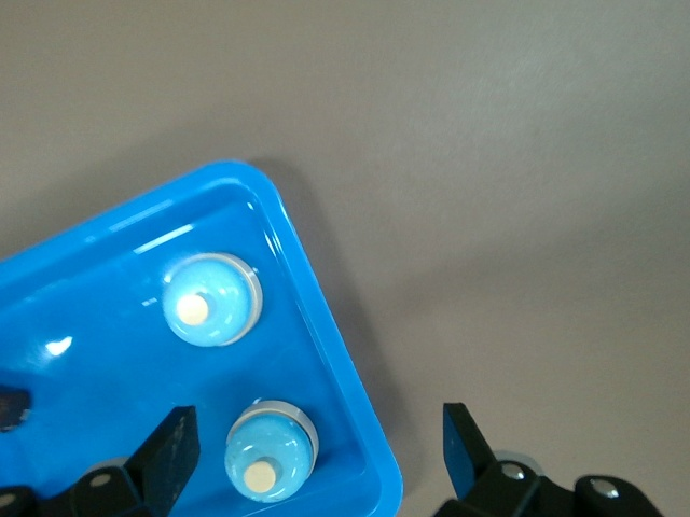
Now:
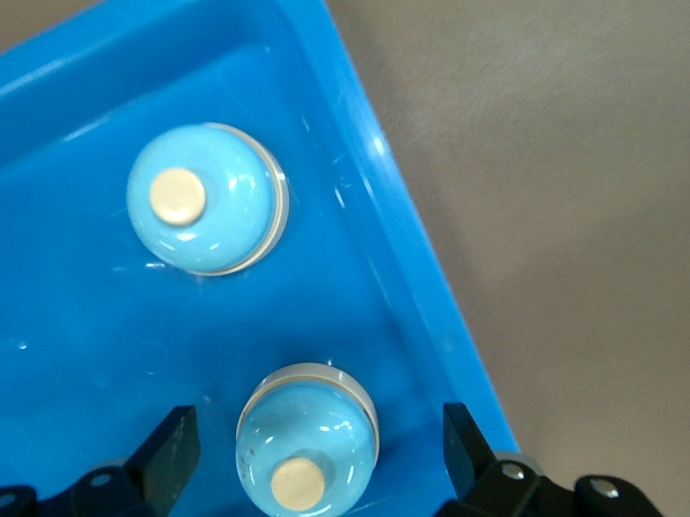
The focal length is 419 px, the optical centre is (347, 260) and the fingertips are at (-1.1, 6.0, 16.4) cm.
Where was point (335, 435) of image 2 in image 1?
[285, 448]
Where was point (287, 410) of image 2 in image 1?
[257, 431]
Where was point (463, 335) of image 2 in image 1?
[360, 393]
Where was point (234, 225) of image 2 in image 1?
[226, 321]
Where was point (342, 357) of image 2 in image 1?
[295, 397]
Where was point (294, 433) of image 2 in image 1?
[260, 446]
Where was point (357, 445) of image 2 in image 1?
[299, 455]
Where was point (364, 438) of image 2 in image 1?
[304, 451]
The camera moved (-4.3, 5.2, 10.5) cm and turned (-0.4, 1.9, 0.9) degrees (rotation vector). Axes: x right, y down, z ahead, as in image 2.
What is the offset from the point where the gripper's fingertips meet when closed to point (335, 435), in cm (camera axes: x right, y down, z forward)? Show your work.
Match in image 1: (285, 448)
Lens distortion: small
Without the rotation = (285, 448) rotated by (0.4, -1.9, -0.9) degrees = (274, 447)
Shift in x = 274 - 335 = -61 px
Pixels from centre = 274 - 347 = -73 px
Depth = (focal length * move right - pixels from centre * move ahead) / shift = (419 * (-4.3) - (-73) * 10.5) / (-61) = (-1801.7 - (-766.5)) / (-61) = -1035.2 / (-61) = 17.0 cm
Right of the camera = (x - centre x) * depth / focal length = (335 - 347) * 17.0 / 419 = -0.5 cm
Down from the camera = (y - centre y) * depth / focal length = (435 - 260) * 17.0 / 419 = 7.1 cm
From the fingertips = (right, down, depth) - fingertips = (-0.5, 7.1, 17.0) - (-1.1, 6.0, 16.4) = (0.6, 1.1, 0.6) cm
Would the fingertips close on that exact spot? maybe
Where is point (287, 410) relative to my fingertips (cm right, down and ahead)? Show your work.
Match in image 1: (257, 431)
Lens distortion: small
Without the rotation = (257, 431) rotated by (0.4, -1.9, -0.9) degrees = (245, 430)
Shift in x = 245 - 287 = -42 px
Pixels from centre = 245 - 347 = -102 px
Depth = (focal length * move right - pixels from centre * move ahead) / shift = (419 * (-4.3) - (-102) * 10.5) / (-42) = (-1801.7 - (-1071)) / (-42) = -730.7 / (-42) = 17.4 cm
Right of the camera = (x - centre x) * depth / focal length = (287 - 347) * 17.4 / 419 = -2.5 cm
Down from the camera = (y - centre y) * depth / focal length = (410 - 260) * 17.4 / 419 = 6.2 cm
From the fingertips = (right, down, depth) - fingertips = (-2.5, 6.2, 17.4) - (-1.1, 6.0, 16.4) = (-1.4, 0.2, 1.0) cm
Would the fingertips close on that exact spot? maybe
